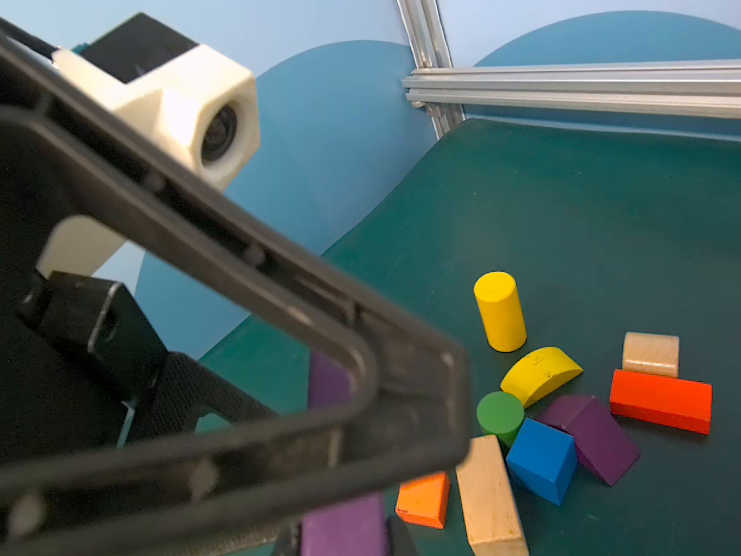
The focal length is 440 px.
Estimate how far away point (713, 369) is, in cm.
28.9
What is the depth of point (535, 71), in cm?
50.2
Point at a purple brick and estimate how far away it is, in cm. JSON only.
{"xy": [579, 415], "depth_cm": 27.4}
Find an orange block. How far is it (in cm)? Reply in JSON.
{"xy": [654, 398], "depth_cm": 27.8}
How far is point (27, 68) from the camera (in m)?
0.06
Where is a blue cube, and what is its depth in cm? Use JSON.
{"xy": [544, 454], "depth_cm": 26.6}
